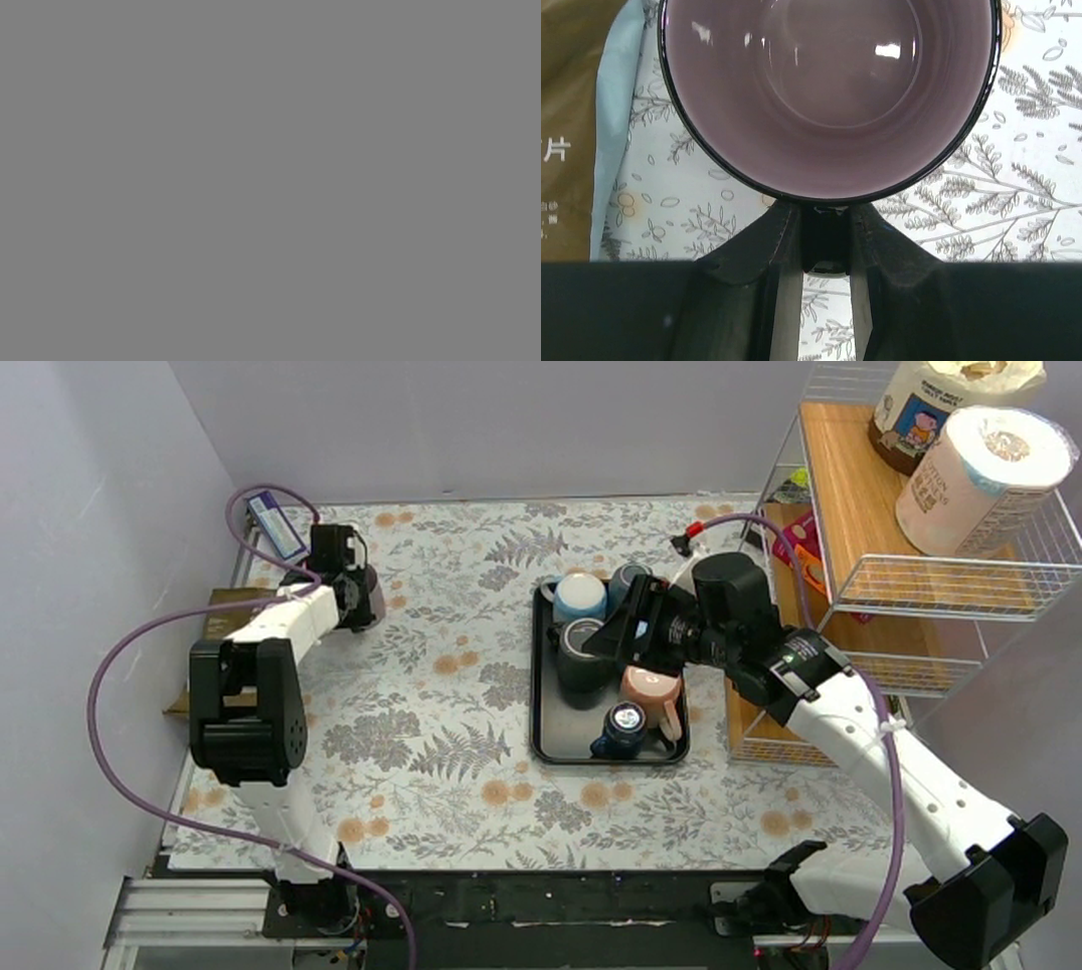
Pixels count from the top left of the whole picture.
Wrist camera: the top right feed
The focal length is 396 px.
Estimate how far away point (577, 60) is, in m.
0.17
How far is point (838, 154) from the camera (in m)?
0.13
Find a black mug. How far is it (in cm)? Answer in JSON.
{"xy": [830, 51], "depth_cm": 14.2}
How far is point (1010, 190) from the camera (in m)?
0.19
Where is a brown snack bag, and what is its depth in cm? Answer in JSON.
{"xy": [567, 51], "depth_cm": 16.4}
